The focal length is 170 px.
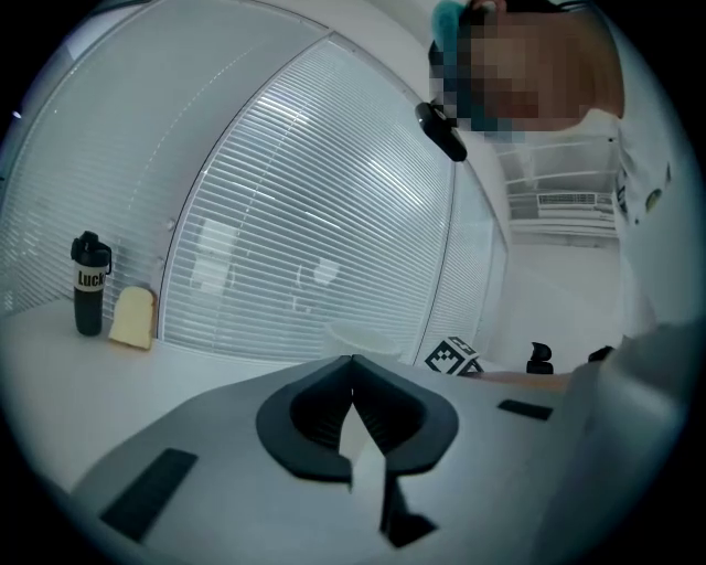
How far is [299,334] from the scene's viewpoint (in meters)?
0.50

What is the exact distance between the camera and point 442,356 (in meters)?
0.26

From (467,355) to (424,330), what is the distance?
2.288 feet

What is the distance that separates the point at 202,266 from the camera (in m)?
0.34

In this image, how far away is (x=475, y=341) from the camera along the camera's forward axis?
1.55 meters

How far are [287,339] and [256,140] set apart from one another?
2.002 ft

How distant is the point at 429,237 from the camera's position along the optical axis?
2.650 ft

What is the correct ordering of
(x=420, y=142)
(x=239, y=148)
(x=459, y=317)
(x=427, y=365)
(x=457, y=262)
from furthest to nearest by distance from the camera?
(x=459, y=317)
(x=457, y=262)
(x=420, y=142)
(x=239, y=148)
(x=427, y=365)

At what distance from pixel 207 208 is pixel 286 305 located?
0.34m

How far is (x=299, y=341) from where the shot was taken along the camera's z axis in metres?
0.51

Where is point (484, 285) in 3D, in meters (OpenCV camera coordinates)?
(1.362, 0.049, 1.454)

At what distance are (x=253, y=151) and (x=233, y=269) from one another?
1.123ft

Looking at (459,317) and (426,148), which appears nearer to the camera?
(426,148)

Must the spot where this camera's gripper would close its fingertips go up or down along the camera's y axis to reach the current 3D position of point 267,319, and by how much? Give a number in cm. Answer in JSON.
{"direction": "down", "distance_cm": 6.0}

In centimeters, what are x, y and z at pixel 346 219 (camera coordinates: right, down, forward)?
(-2.0, -21.1, 54.8)

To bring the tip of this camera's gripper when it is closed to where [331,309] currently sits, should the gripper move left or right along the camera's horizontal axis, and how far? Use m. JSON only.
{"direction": "left", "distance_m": 0.080}

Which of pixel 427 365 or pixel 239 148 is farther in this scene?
pixel 239 148

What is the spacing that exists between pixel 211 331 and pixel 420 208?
3.143 feet

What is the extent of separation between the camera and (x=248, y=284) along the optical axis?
409mm

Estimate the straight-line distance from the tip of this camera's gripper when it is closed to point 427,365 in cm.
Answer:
22.2

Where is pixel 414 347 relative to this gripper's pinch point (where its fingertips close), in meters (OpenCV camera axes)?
(0.331, 0.315, 0.742)

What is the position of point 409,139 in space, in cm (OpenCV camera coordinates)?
(29.3, -72.5, 67.8)

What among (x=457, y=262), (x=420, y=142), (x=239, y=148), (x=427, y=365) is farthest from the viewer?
(x=457, y=262)

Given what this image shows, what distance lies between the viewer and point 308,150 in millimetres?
446

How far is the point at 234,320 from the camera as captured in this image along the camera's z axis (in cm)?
39.4

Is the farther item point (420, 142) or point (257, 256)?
point (420, 142)

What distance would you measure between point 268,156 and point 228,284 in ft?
1.25
